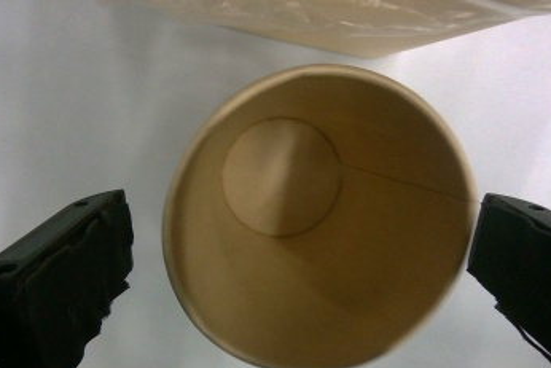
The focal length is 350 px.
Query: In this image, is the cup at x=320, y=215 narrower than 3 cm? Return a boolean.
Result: False
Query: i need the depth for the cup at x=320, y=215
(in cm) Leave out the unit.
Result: 16
